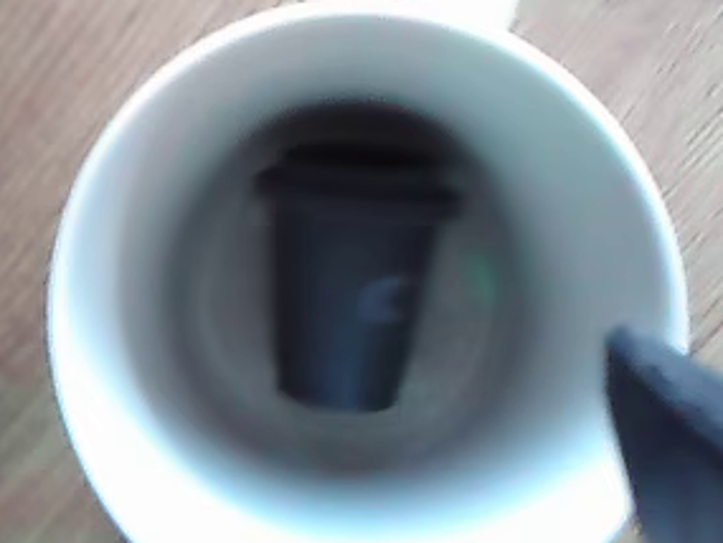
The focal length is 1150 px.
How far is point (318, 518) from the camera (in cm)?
17.2
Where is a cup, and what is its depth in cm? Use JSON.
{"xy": [163, 513], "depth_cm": 15.0}
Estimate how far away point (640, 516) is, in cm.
12.1
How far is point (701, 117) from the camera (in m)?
0.228
